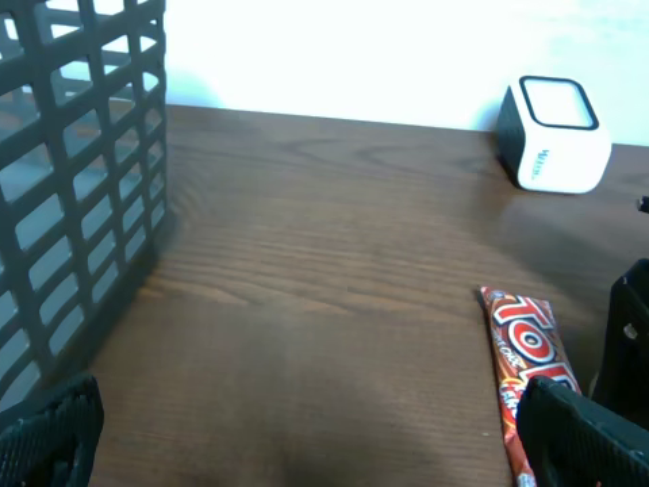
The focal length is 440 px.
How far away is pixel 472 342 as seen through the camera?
0.981ft

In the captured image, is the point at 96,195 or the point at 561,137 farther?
the point at 561,137

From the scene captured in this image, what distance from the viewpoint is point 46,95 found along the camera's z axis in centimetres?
15.7

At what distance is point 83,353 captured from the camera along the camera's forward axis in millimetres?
240

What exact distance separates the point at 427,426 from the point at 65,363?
197mm

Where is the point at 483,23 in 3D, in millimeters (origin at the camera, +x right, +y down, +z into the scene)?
(184, -255, 514)

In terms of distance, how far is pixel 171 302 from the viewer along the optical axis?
30.2 cm

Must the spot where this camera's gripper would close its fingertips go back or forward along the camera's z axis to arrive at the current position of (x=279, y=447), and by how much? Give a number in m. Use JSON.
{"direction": "forward", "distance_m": 0.134}

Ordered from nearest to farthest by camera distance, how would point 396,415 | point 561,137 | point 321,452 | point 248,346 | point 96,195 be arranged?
point 96,195
point 321,452
point 396,415
point 248,346
point 561,137

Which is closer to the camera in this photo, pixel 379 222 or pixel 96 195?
pixel 96 195

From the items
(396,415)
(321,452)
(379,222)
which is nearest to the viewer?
(321,452)

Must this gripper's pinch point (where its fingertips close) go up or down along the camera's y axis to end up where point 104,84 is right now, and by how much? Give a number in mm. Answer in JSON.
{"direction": "up", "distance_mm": 107}

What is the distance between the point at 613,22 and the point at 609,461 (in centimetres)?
59.3

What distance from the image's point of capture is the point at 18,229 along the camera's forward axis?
16.4 centimetres

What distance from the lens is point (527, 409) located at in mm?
95

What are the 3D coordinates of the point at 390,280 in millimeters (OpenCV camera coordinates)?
(50, 29, 340)

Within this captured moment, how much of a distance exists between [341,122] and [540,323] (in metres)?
0.373

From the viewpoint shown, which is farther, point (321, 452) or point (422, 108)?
point (422, 108)

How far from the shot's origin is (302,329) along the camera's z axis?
0.294 m

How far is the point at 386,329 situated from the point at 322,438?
91mm

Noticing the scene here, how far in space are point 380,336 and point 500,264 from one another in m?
0.139

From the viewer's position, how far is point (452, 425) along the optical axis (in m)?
0.248

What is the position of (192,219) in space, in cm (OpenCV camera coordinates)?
(-11.6, -2.1, 38.0)

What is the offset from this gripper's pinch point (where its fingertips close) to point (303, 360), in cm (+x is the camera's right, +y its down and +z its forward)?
(-0.9, 3.9, 18.0)

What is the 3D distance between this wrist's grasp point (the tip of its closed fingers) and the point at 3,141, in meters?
0.131

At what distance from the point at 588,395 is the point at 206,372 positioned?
0.234 metres

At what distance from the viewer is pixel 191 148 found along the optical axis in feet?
1.596
